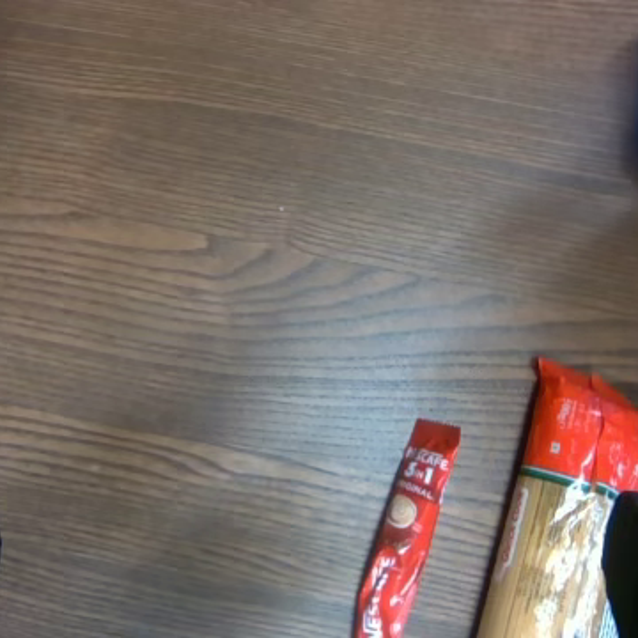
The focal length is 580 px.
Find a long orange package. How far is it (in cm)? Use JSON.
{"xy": [387, 596], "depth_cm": 30.5}
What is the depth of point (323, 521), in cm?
32.2
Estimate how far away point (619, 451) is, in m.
0.310
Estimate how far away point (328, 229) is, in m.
0.359
